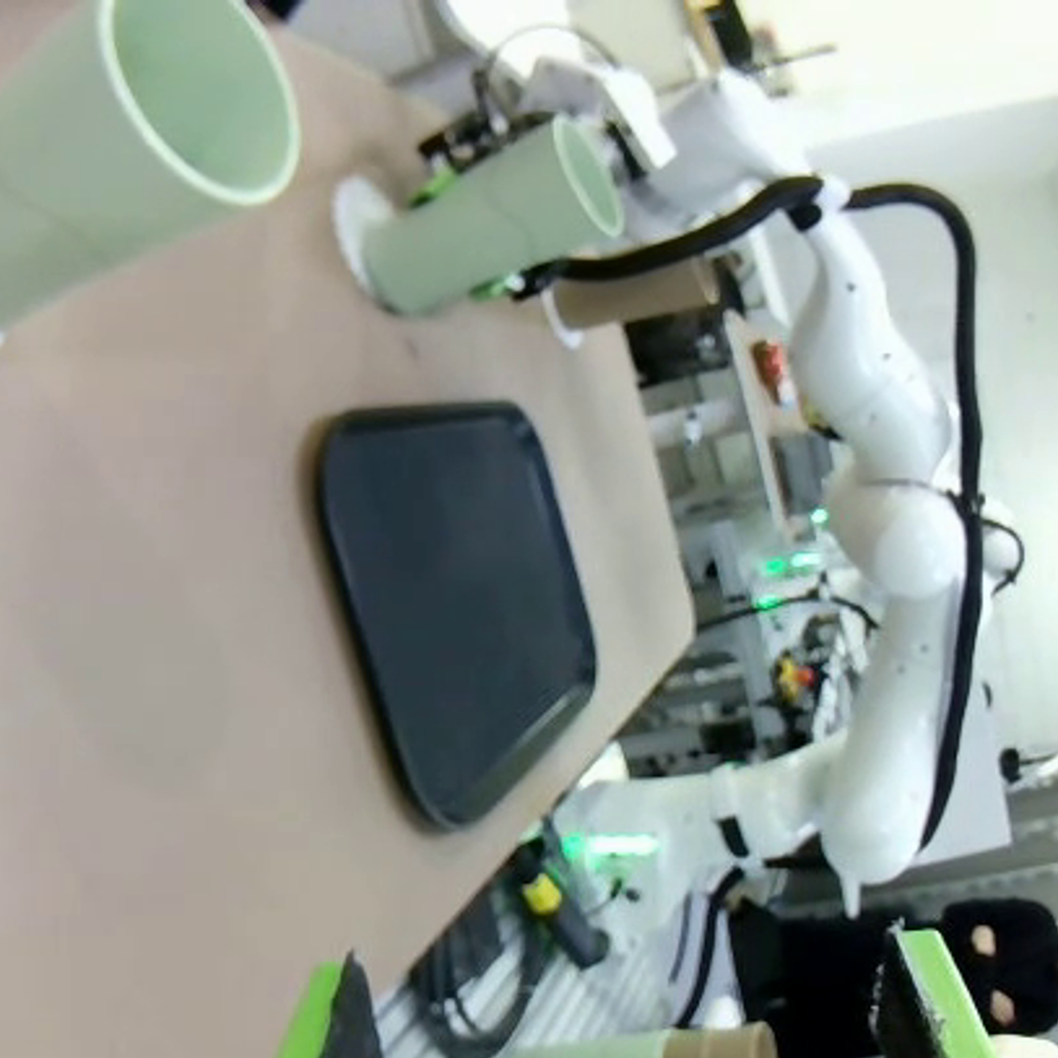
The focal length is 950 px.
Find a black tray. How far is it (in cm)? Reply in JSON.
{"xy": [435, 495], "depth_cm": 63.7}
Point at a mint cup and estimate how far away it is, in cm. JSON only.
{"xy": [139, 128], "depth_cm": 20.0}
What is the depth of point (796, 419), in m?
2.534
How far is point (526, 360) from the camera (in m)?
0.846
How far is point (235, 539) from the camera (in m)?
0.446
